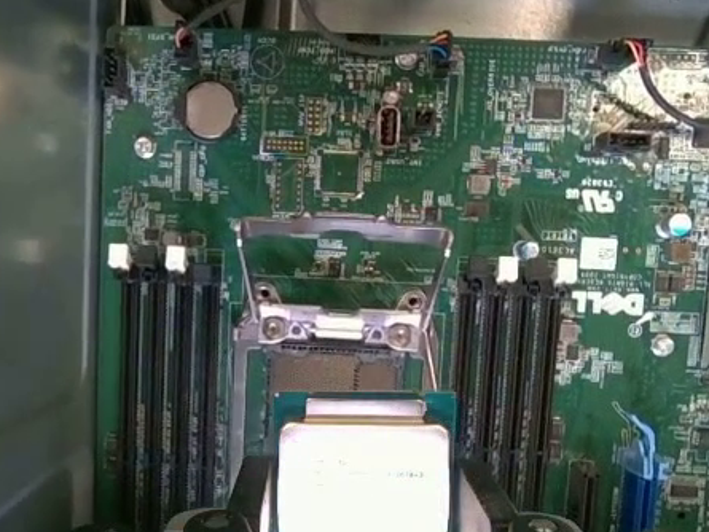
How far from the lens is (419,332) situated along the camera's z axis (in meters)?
0.229

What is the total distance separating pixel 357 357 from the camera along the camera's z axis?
226mm

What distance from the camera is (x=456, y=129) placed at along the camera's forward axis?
0.232 m

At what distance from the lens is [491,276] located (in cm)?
22.2

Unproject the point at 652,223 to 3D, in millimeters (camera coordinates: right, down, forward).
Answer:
(108, -15, 235)

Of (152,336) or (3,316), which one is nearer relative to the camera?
(3,316)

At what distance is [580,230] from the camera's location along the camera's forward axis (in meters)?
0.235

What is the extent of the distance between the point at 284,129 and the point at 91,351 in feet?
0.359

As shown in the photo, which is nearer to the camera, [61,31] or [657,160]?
[61,31]

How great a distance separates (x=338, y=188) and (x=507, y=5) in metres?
0.095

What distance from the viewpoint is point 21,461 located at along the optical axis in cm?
18.1

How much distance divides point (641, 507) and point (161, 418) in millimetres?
179

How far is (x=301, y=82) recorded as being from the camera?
23.0 cm

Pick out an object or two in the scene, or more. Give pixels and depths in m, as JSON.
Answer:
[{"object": "small flat square tan-silver cpu", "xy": [364, 500], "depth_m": 0.140}, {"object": "silvery frame-shaped cpu cover", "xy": [343, 324], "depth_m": 0.225}]

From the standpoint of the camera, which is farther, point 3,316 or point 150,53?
point 150,53

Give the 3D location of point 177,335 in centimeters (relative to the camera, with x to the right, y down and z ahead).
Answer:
(-6.6, 2.6, 22.8)

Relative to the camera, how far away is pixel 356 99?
23.1cm

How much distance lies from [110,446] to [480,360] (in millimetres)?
144
